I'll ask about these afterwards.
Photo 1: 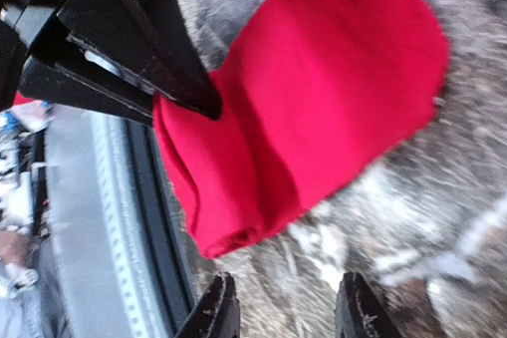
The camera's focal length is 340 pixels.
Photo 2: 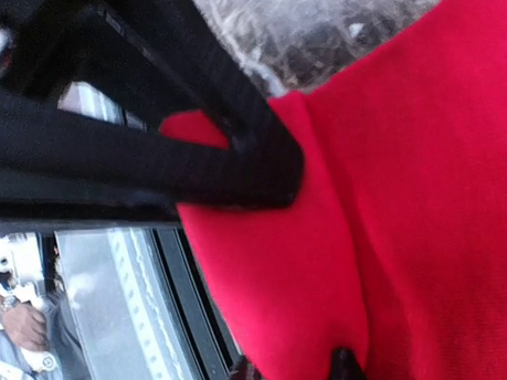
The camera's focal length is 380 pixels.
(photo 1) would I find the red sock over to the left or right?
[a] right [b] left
[a] right
